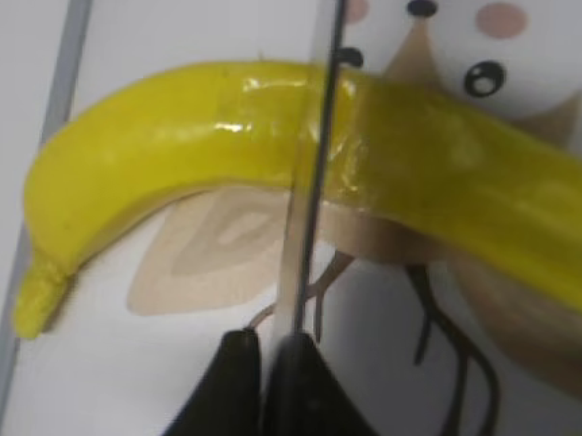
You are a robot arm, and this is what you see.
farther one between point 104,69 and point 219,373	point 104,69
distance camera to point 155,366 (cm)	18.4
range point 104,69 to point 219,373 (cm)	12.1
point 155,366 → point 571,96 length (cm)	13.0
point 299,401 distance to camera (cm)	9.3
depth of point 504,100 (cm)	17.2
point 571,96 camera depth (cm)	16.9
